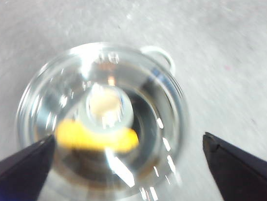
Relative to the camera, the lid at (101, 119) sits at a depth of 26 centimetres.
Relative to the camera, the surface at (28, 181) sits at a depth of 10 centimetres.
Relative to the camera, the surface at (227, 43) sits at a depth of 55 centimetres.
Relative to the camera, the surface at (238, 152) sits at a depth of 10 centimetres.
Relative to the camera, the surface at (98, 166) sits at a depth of 38 centimetres.
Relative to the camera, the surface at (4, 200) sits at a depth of 8 centimetres.
